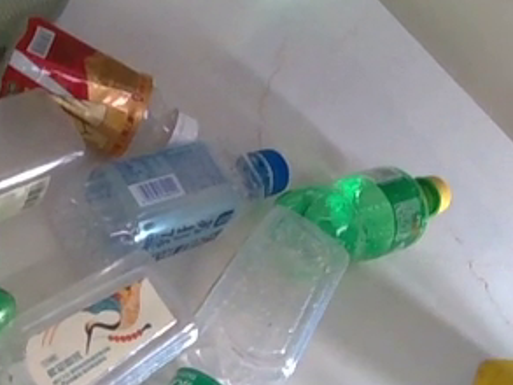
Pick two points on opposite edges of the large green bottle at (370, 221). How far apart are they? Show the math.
Real size ≈ 5.8 cm
Edge pixels: (358, 173), (380, 256)
Apparent size = √((380 - 358)² + (256 - 173)²) = 86 px
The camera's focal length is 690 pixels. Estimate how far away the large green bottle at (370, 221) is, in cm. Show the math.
Distance from the camera = focal length × real size / apparent size = 690 × 5.8 / 86 = 46.5 cm
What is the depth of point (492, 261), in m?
0.57
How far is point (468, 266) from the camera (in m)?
0.55
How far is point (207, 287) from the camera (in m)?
0.43
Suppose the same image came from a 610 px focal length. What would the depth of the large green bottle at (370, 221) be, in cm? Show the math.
Distance from the camera = focal length × real size / apparent size = 610 × 5.8 / 86 = 41.1 cm
